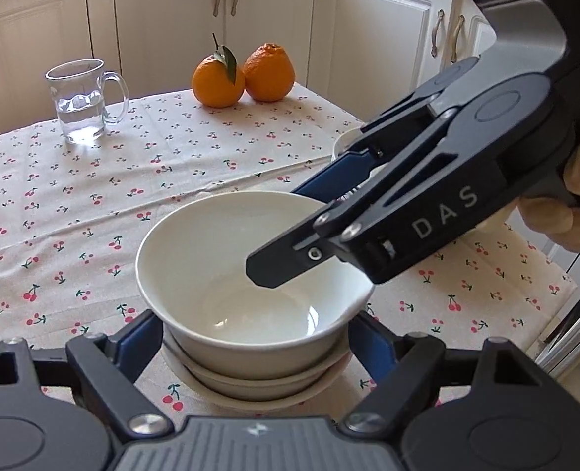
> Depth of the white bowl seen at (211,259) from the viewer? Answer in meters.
0.189
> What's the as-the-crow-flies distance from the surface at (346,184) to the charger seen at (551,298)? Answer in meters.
Can't see any charger.
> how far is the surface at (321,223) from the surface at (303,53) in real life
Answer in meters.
1.447
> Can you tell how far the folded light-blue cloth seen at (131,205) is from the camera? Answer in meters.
Not in view.
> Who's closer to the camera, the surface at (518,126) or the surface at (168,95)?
surface at (518,126)
